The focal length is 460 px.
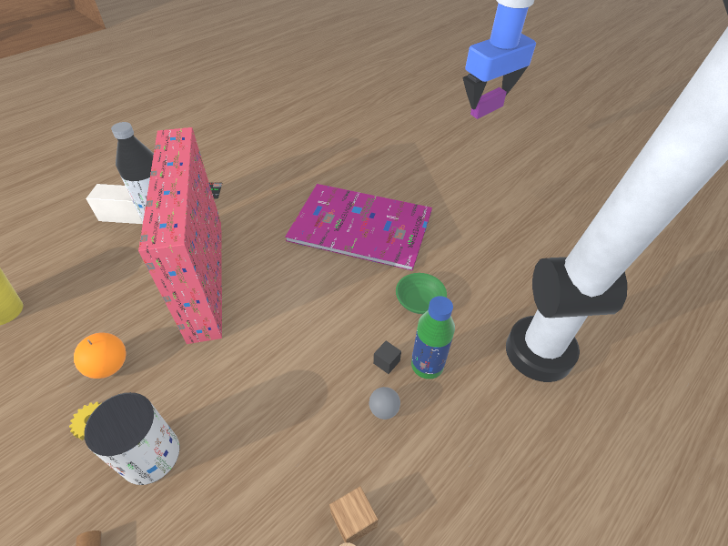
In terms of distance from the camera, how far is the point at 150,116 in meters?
1.14

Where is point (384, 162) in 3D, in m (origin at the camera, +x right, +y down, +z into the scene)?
(0.046, -0.249, 1.027)

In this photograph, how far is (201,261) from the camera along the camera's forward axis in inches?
25.39

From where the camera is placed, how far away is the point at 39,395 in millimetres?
649

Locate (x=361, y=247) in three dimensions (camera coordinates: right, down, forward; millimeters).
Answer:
(-4, -46, 834)

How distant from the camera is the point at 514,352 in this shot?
67.2 cm

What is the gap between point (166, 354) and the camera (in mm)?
696

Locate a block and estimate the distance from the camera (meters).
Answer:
(113, 204), 0.850 meters

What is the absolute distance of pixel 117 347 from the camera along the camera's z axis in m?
0.65

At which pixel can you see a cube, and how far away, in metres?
[387,357], 0.664 metres

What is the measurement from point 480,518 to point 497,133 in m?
0.87

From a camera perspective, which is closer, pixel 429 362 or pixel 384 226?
pixel 429 362

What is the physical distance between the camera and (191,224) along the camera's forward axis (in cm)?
61.6

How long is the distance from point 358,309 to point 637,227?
430 millimetres

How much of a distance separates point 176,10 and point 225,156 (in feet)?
3.08

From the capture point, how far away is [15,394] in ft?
2.13

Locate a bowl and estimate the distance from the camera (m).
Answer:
(419, 291), 0.777 m

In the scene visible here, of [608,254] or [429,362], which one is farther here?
[429,362]

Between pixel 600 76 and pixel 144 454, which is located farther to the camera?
pixel 600 76

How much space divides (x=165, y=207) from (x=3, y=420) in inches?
14.58
